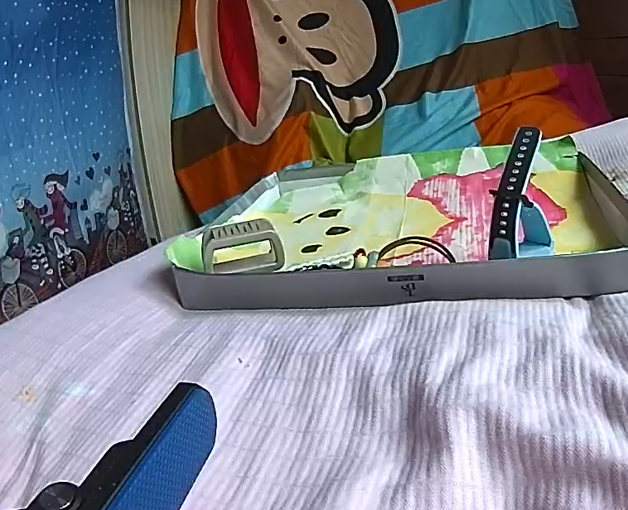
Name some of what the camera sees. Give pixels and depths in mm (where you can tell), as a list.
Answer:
- shallow grey tray (413, 287): 321 mm
- dark blue watch band (514, 199)
- olive watch (245, 257): 404 mm

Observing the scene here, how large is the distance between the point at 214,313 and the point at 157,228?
3.995 ft

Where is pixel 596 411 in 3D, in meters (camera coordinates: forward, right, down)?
(0.187, 0.118, 0.069)

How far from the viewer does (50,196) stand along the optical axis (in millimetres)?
1014

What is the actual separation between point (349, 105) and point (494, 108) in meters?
0.439

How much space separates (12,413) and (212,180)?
4.332ft

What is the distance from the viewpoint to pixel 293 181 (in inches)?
22.95

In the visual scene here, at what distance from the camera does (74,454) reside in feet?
0.731

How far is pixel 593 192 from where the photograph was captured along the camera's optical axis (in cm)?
41.8

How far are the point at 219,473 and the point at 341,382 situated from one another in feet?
0.269

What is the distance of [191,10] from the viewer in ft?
4.905

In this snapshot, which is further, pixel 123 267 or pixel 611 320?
pixel 123 267

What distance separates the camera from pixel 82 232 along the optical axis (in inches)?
43.55

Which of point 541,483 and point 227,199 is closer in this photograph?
point 541,483

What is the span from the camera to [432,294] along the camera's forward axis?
32.0 centimetres

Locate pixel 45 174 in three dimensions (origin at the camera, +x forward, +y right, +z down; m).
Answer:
(1.004, -0.601, -0.168)

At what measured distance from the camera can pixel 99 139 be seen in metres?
1.173

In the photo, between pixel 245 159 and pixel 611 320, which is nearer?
pixel 611 320
